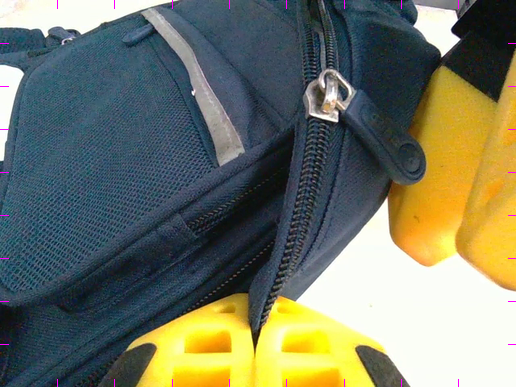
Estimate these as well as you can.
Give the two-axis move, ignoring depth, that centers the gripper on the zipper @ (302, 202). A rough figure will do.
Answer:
right: 0.01m, up: 0.03m
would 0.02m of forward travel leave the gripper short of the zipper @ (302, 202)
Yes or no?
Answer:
no
